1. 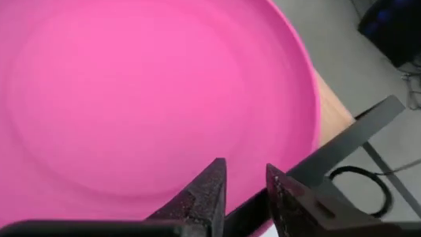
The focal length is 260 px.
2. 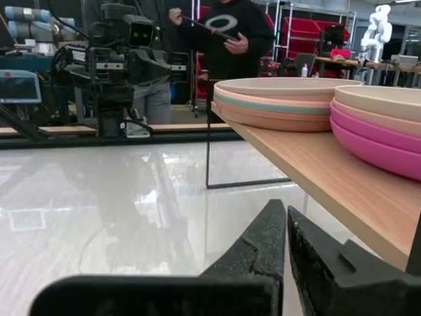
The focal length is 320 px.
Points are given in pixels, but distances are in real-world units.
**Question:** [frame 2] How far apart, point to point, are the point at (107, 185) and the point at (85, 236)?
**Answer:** approx. 14.9 centimeters

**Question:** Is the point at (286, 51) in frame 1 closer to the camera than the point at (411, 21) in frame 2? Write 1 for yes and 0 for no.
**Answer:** 1

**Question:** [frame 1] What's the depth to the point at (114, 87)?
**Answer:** approx. 17.7 centimeters

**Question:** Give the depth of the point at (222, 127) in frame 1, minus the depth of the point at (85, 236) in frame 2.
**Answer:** -22.7 centimeters

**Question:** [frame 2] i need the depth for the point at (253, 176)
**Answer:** approx. 58.9 centimeters

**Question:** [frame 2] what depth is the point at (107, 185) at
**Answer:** approx. 54.6 centimeters

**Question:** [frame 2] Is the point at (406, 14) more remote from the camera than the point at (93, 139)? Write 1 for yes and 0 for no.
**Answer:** 1

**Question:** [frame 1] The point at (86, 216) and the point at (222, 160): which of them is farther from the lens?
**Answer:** the point at (86, 216)

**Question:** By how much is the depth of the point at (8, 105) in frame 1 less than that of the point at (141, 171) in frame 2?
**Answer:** 44.3 centimeters

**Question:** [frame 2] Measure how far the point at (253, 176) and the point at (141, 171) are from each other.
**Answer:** approx. 20.8 centimeters

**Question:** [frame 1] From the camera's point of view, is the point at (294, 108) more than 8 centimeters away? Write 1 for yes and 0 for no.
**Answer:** 1

